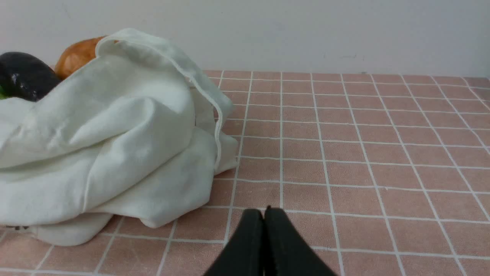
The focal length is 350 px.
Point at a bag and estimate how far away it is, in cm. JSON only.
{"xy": [107, 138], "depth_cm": 26.1}
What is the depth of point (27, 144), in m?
0.240
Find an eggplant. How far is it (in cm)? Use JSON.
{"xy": [23, 74], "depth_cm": 31.6}
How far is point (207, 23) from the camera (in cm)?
54.4
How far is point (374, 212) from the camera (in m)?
0.340
